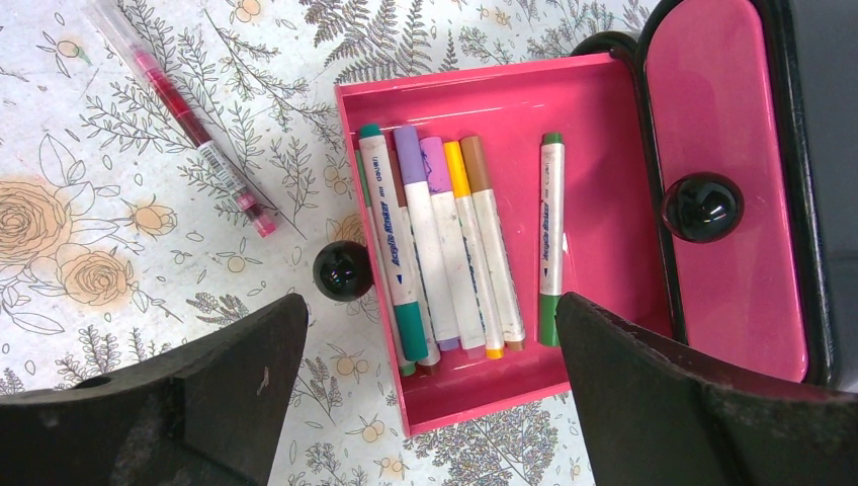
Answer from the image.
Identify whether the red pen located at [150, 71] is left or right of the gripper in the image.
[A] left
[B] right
A
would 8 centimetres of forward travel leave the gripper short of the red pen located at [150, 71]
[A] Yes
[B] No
A
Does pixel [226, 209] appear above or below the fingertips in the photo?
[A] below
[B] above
B
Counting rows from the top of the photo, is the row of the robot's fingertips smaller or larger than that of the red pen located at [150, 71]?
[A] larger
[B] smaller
A
